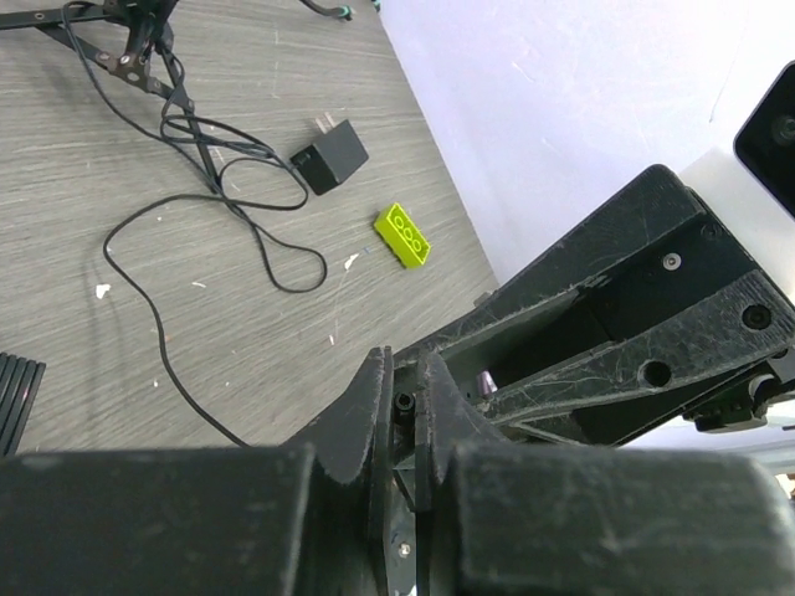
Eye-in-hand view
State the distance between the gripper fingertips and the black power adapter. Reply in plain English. Straight-line range from the fingertips to the black power adapter: 368 mm.
